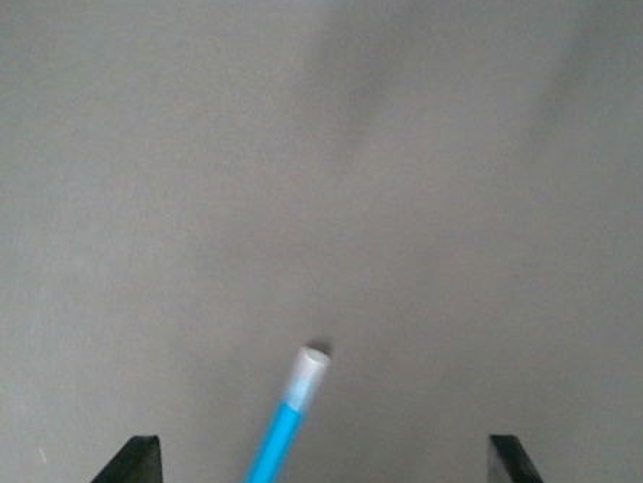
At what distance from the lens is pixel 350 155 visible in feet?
0.932

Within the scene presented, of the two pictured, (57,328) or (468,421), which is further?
(468,421)

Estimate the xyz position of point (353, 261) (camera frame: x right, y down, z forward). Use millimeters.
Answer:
(17, 11, 303)

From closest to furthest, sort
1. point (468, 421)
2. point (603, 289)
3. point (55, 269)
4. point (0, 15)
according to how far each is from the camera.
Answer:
1. point (0, 15)
2. point (55, 269)
3. point (603, 289)
4. point (468, 421)

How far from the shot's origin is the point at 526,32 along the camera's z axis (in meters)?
0.272

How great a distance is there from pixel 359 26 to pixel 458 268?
0.138 meters

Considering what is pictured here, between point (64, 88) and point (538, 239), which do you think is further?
point (538, 239)

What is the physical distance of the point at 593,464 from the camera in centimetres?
37.0

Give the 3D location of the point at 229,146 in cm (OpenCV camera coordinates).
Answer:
(-4.5, -4.6, 27.8)

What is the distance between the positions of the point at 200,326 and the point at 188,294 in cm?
2.0

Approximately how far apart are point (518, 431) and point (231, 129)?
0.849ft

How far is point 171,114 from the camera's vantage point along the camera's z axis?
0.888 ft

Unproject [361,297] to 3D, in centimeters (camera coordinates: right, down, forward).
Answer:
(2.3, 3.1, 31.1)

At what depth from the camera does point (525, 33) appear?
27.2 cm

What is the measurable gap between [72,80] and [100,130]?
0.025 m

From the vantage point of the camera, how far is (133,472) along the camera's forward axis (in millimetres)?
134

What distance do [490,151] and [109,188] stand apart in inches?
7.63

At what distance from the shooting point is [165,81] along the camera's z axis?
0.266 m

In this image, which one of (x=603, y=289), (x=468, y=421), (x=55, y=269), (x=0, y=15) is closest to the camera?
(x=0, y=15)

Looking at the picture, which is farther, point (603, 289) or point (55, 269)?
point (603, 289)

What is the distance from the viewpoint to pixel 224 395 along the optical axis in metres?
0.324

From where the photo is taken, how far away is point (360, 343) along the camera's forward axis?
321 mm

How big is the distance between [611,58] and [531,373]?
18.7 cm
